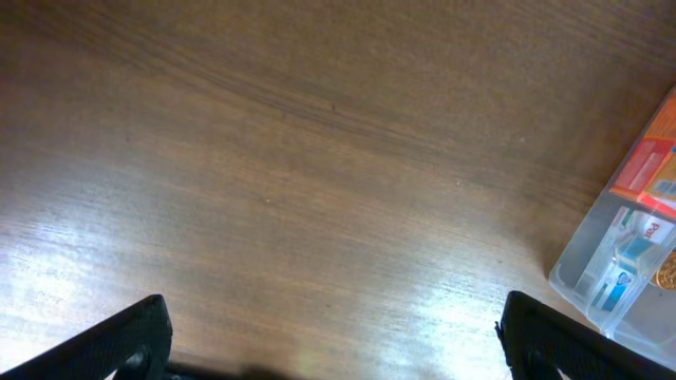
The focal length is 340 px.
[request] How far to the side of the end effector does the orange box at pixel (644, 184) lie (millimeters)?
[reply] Approximately 317 mm to the right.
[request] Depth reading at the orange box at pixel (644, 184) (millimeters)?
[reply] The orange box at pixel (644, 184) sits about 351 mm away.
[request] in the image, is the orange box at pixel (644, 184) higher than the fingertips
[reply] Yes.
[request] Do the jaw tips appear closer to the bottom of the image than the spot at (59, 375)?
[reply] No.
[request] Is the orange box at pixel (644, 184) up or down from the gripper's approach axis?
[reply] In the gripper's frame, the vertical direction toward the orange box at pixel (644, 184) is down.
